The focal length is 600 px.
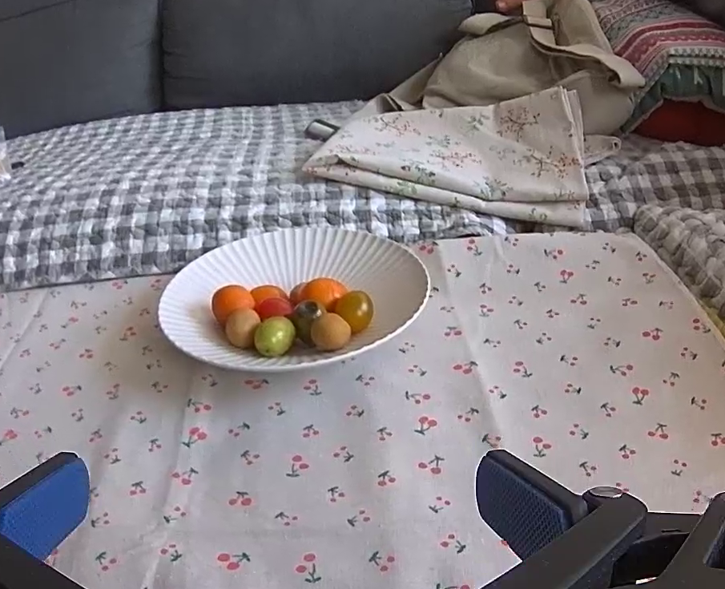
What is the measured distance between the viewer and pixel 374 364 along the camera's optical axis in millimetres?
453

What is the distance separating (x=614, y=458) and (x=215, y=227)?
438mm

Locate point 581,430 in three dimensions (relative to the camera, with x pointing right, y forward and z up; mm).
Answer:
(147, 373, -88)

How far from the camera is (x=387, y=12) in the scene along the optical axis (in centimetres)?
96.4

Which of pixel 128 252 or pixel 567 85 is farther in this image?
pixel 567 85

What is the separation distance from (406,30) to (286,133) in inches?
12.35

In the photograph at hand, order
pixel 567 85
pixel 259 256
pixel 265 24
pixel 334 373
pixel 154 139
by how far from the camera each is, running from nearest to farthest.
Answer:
pixel 334 373 → pixel 259 256 → pixel 567 85 → pixel 154 139 → pixel 265 24

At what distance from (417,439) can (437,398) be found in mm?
45

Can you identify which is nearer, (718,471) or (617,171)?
(718,471)

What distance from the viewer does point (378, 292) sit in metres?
0.50

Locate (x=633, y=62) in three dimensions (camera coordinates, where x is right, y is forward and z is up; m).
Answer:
(0.357, 0.677, 0.298)

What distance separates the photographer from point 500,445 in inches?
14.59

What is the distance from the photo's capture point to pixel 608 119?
2.283ft

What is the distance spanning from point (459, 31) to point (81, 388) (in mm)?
849

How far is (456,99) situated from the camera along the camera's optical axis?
836 mm

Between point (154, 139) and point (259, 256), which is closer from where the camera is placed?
point (259, 256)

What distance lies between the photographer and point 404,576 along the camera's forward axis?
28.9 cm

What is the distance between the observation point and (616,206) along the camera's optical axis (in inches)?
23.61

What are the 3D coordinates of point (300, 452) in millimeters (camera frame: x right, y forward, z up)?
(-39, 377, -102)

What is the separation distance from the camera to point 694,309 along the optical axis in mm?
444

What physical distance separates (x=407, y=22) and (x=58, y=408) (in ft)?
2.78

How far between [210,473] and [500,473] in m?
0.28

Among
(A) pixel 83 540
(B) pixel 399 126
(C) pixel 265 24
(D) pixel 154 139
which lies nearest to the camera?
(A) pixel 83 540
